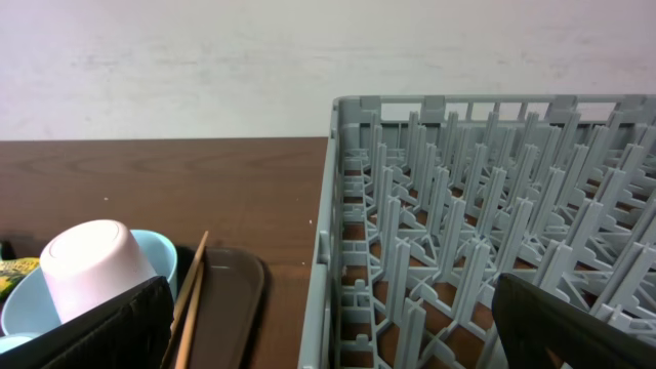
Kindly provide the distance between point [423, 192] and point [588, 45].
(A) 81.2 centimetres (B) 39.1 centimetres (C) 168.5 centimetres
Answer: (B)
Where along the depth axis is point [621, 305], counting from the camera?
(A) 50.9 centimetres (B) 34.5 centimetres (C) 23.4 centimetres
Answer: (C)
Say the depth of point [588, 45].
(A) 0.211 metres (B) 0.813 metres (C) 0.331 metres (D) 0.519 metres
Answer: (D)
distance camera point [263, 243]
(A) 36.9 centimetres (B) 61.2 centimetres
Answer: (A)
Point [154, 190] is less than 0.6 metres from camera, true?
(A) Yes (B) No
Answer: (A)
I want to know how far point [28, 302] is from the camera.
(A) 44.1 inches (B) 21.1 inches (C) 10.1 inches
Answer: (C)
